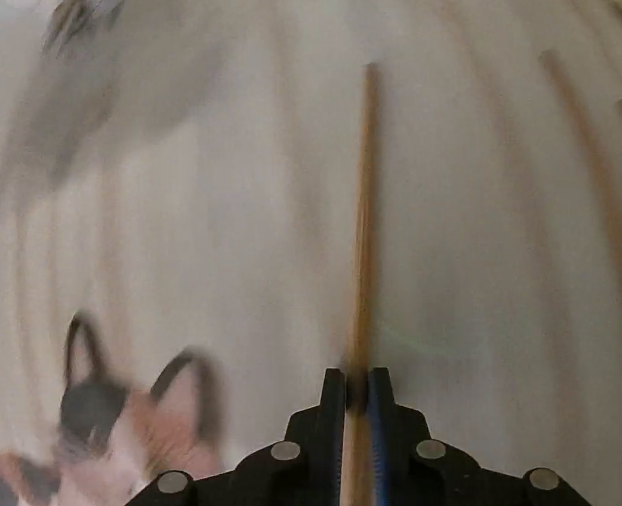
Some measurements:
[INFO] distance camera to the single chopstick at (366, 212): 0.121 m
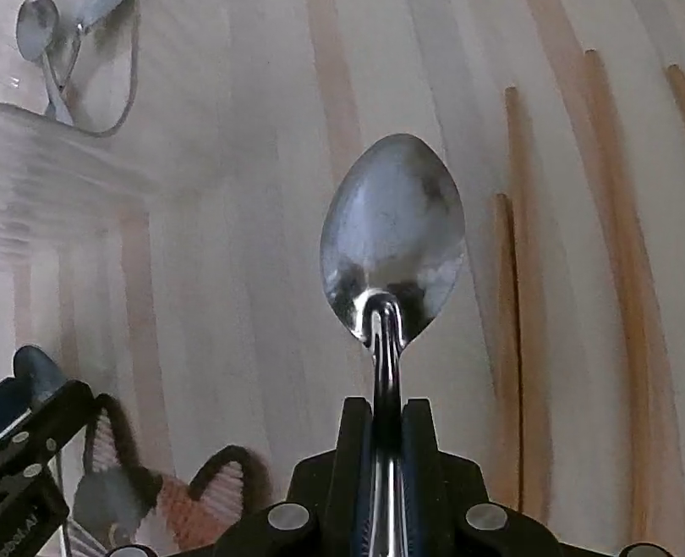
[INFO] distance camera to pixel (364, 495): 0.077 m
